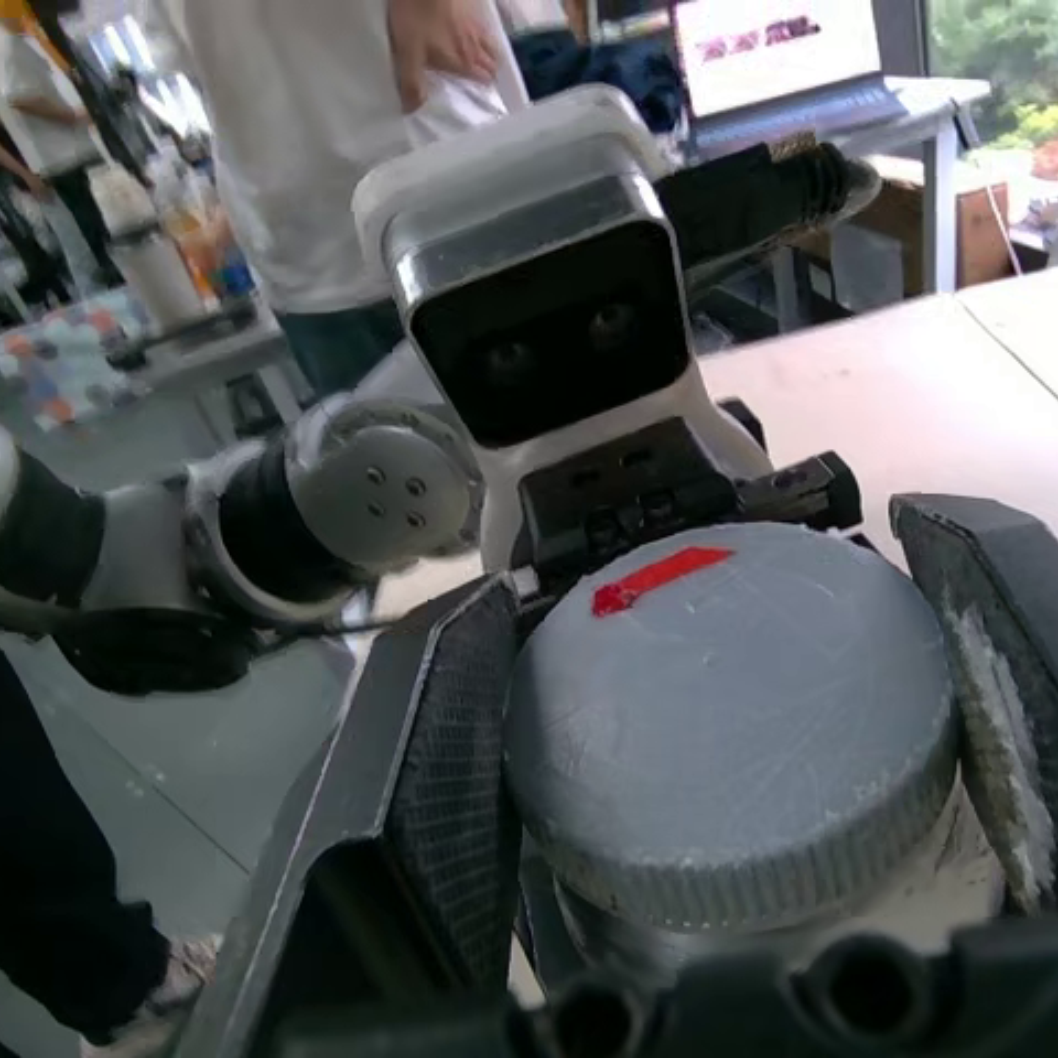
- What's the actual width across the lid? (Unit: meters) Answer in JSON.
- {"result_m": 0.043}
